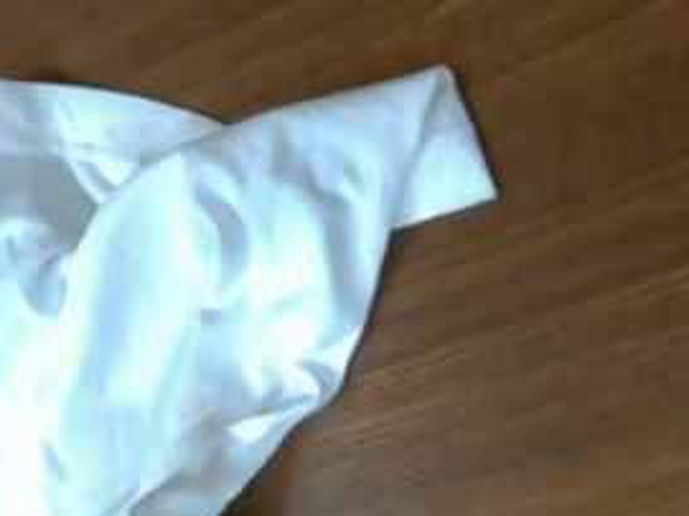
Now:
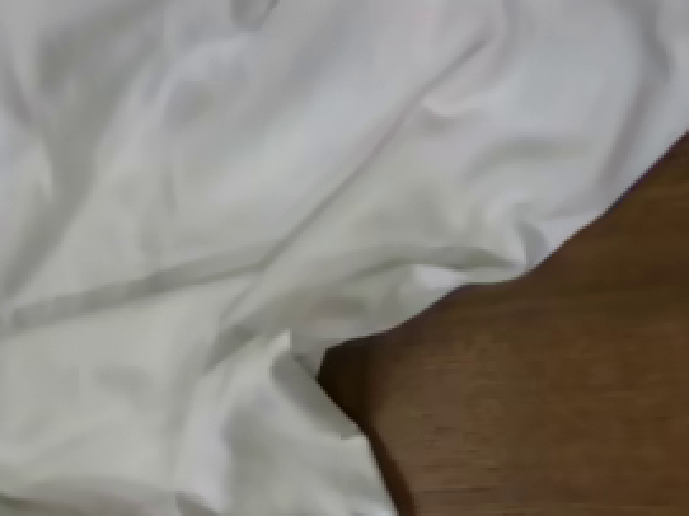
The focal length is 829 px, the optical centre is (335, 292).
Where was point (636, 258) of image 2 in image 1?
[361, 478]
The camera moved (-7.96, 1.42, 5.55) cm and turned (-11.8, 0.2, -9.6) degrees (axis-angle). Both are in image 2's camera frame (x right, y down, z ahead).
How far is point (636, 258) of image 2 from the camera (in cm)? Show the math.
Same point in image 1: (361, 478)
Lens distortion: small
With the camera's turn undone = (361, 478) rotated by (11.8, -0.2, 9.6) degrees = (341, 306)
Disparity in x = 341 - 636 = -295 px
Pixels from centre = 341 - 335 = 6 px
Depth = (focal length * move right - pixels from centre * move ahead) / disparity = (829 * (-7.96) - 6 * 5.55) / (-295) = (-6598.84 - 33.3) / (-295) = -6632.14 / (-295) = 22.5 cm
